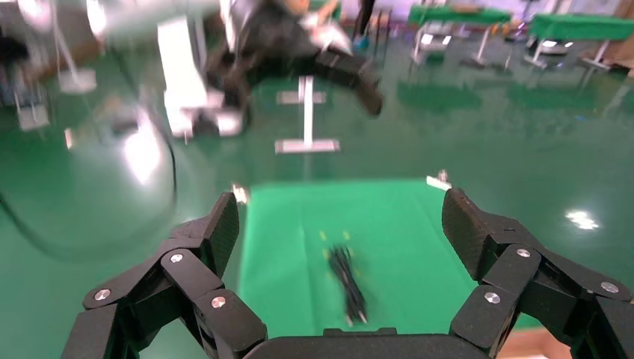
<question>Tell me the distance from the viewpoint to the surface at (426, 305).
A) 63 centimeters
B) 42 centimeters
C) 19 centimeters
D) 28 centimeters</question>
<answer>A)</answer>
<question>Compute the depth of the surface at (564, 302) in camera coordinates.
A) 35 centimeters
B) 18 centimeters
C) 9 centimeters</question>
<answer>C)</answer>
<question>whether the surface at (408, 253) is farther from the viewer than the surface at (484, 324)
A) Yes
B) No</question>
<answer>A)</answer>
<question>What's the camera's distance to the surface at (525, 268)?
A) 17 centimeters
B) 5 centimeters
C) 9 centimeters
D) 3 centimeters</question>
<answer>C)</answer>
